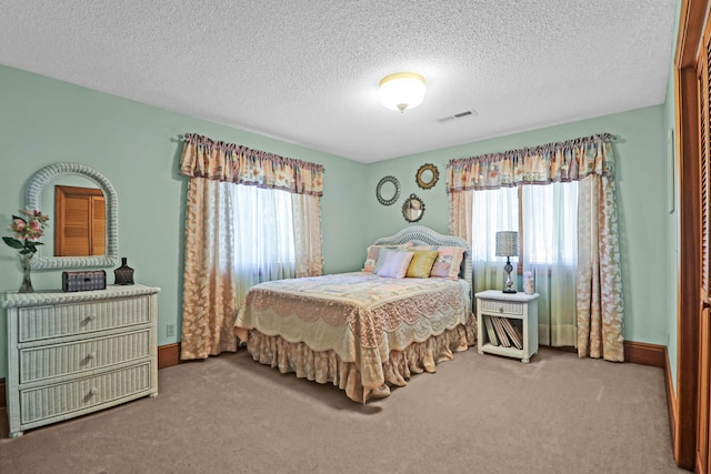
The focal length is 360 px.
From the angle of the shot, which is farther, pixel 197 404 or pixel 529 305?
pixel 529 305

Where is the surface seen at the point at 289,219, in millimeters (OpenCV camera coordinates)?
(-816, -219, 4422)

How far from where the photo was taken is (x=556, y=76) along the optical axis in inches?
107

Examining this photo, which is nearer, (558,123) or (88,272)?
(88,272)

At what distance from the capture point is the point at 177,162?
11.3 feet

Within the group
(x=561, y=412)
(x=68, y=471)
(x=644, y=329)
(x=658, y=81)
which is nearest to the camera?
(x=68, y=471)

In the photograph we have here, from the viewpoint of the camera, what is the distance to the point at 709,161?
1374 millimetres

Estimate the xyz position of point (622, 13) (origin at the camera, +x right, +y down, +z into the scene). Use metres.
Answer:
(1.47, -1.23, 1.98)

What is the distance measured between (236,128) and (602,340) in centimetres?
431

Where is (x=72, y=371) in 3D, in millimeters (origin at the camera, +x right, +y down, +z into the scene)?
(-1873, 891, 2373)

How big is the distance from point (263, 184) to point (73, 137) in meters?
1.74

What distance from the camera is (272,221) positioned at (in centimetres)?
425

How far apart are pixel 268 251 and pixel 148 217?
4.32ft

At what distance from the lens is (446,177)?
4.66m

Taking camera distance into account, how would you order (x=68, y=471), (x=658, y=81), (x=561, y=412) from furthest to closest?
(x=658, y=81) > (x=561, y=412) > (x=68, y=471)

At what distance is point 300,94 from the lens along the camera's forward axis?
3.04 meters

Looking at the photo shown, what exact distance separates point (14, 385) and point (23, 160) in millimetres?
1568

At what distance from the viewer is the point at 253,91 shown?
9.75 ft

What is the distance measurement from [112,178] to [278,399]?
229 cm

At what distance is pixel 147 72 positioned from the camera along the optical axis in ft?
8.66

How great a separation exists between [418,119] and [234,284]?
2.57 meters

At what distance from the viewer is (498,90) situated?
9.74 feet

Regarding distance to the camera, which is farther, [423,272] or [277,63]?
[423,272]
